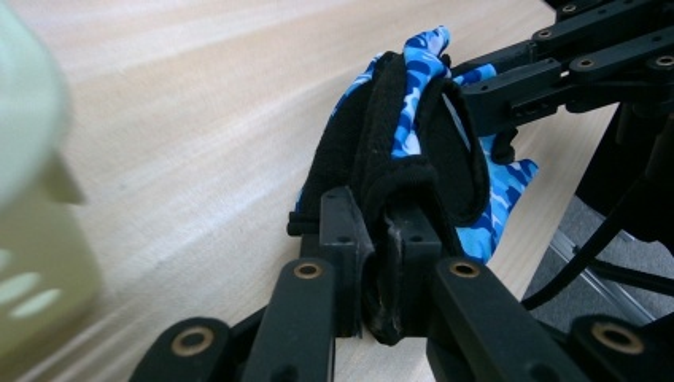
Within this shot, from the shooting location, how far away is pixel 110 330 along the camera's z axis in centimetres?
10.0

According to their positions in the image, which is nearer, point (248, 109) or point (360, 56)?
point (248, 109)

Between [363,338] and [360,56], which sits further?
[360,56]

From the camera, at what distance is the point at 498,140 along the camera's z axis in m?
0.156

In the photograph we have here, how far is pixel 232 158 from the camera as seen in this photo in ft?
0.468

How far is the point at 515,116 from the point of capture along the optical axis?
0.469 feet

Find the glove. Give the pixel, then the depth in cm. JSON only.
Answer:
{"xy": [412, 88], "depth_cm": 9.8}

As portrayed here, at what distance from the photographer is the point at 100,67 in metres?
0.140

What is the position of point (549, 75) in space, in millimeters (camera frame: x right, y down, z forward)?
(82, -45, 132)

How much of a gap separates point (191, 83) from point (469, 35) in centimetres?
22.3

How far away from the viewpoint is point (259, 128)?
0.155 meters

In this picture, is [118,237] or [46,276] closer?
[46,276]

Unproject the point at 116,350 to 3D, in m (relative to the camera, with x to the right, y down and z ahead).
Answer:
(-0.063, 0.046, 0.098)

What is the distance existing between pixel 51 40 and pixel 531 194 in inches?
9.72

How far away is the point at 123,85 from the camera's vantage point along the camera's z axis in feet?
0.460

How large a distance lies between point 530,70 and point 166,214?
0.489ft

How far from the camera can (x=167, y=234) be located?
11.8 cm
